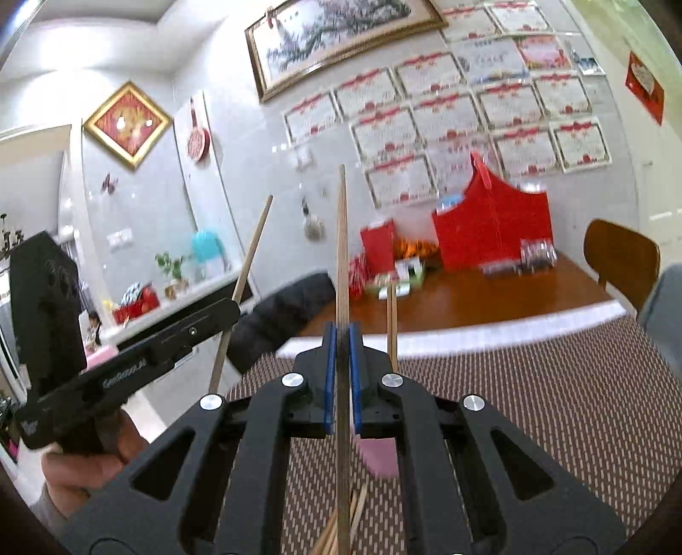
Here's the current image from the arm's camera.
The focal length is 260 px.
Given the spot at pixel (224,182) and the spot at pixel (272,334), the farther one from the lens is the spot at pixel (224,182).
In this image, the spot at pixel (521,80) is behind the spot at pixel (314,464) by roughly 14.7 in.
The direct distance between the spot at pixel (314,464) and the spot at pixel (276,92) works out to 54.3 in.
